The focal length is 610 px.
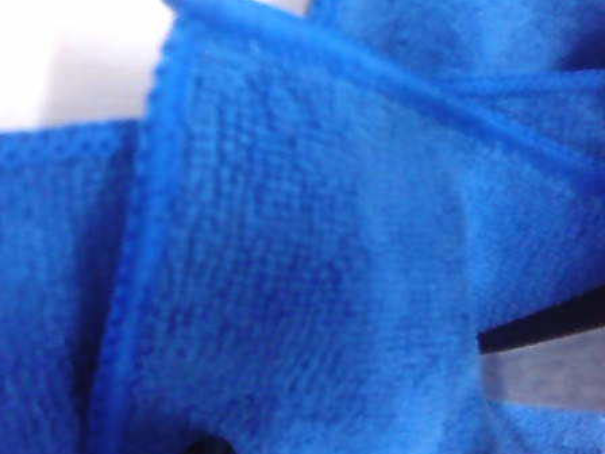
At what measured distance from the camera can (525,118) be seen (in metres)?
0.151

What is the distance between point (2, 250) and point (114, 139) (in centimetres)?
2.2

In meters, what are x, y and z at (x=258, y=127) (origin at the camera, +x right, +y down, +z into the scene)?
(-0.007, -0.016, 0.100)

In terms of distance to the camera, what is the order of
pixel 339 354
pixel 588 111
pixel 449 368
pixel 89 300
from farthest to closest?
pixel 588 111, pixel 449 368, pixel 339 354, pixel 89 300

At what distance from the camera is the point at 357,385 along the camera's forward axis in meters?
0.120

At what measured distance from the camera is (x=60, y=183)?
0.085 m

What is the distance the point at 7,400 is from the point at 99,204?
0.098 feet

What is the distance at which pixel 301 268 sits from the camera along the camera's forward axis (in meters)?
0.109

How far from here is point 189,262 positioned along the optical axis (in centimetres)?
9.7

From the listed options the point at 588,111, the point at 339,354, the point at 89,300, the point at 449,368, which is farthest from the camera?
the point at 588,111

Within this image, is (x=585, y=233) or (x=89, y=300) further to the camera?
(x=585, y=233)

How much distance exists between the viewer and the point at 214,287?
0.327 feet

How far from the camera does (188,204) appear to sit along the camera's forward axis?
0.312 ft

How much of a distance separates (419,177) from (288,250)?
0.038 metres

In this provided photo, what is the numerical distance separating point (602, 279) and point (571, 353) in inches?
0.72

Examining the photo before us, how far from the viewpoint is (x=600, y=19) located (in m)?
0.168

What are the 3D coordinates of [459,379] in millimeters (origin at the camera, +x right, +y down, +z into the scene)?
(35, 34, 140)

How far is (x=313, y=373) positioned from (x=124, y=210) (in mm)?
47

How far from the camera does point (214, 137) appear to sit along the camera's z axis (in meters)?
0.096

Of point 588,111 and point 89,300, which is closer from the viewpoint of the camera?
point 89,300

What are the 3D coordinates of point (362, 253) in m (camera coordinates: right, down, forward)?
(0.011, 0.005, 0.117)

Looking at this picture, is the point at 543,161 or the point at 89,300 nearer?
the point at 89,300
